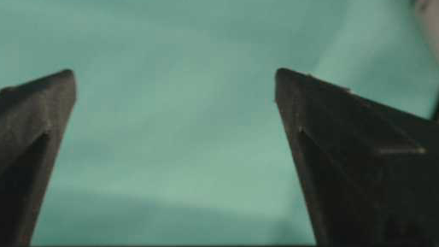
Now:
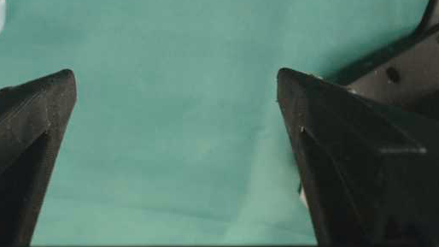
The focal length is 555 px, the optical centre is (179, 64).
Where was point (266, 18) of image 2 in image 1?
out of view
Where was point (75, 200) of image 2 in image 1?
[152, 20]
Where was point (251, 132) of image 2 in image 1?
out of view
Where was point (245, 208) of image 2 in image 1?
[342, 33]
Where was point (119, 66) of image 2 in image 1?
out of view
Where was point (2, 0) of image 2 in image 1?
out of view
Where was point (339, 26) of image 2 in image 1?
out of view
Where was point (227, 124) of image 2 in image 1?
out of view
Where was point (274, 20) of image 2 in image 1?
out of view
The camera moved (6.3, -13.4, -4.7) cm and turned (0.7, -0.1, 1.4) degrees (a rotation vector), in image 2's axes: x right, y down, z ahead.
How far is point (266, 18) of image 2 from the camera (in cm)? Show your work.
Same point in image 1: out of view, so can't triangulate
Depth by eye ≈ 37.8 cm
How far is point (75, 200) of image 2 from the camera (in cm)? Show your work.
Same point in image 1: (152, 20)
Lens distortion: small
Corrected for the turn = (152, 20) rotated by (-0.7, 0.1, -1.4) degrees = (152, 27)
Parallax in y = 27 - 200 = -173 px
Pixels from centre = 27 - 64 = -37 px
Depth = (focal length * move down - pixels from centre * move ahead) / parallax = (555 * (-13.4) - (-37) * (-4.7)) / (-173) = (-7437 - 173.9) / (-173) = -7610.9 / (-173) = 44.0 cm
